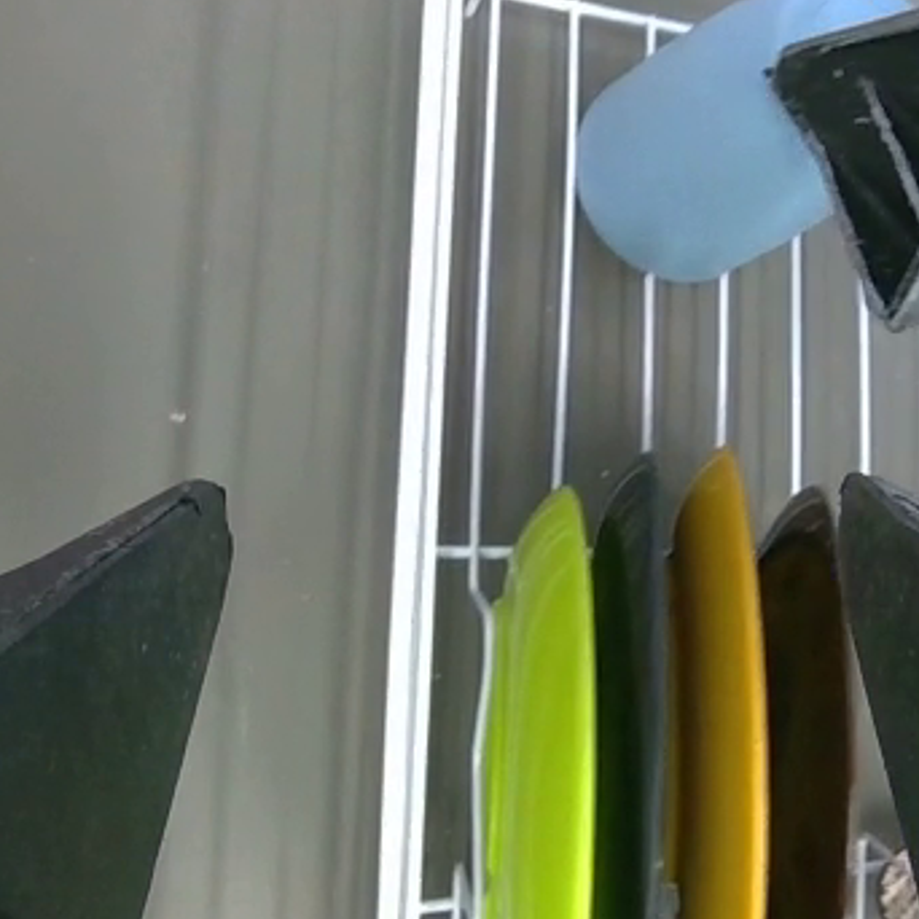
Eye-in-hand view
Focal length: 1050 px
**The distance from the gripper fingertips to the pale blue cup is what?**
Approximately 182mm.

